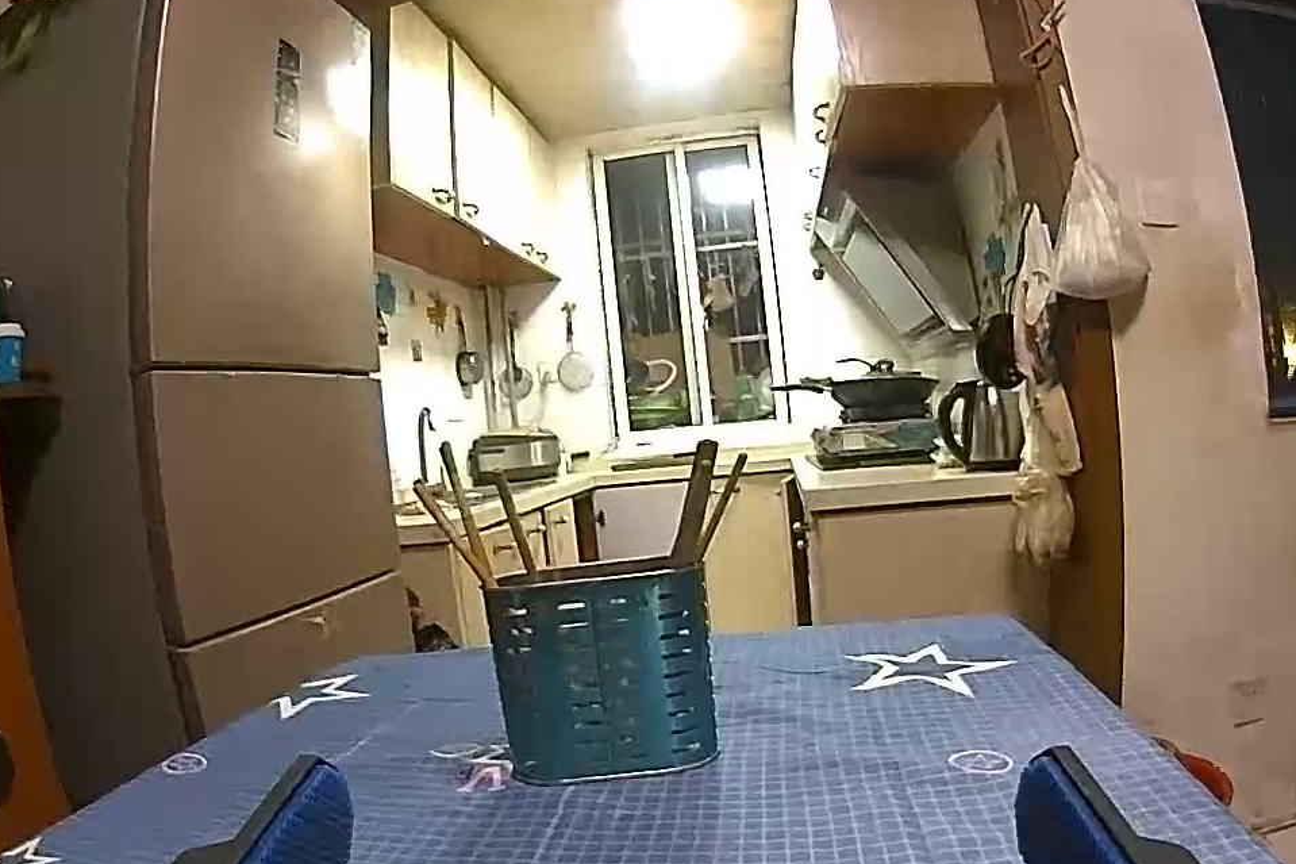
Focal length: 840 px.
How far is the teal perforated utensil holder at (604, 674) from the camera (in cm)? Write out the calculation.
Real size ≈ 14.3 cm
Edges: (499, 682), (710, 659)
Size in pixels = √((710 - 499)² + (682 - 659)²) = 212 px
Distance = focal length · real size / size in pixels = 840 · 14.3 / 212 = 56.7 cm
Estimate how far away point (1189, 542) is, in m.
1.36
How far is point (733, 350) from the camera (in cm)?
372.0
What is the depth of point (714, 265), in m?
3.66
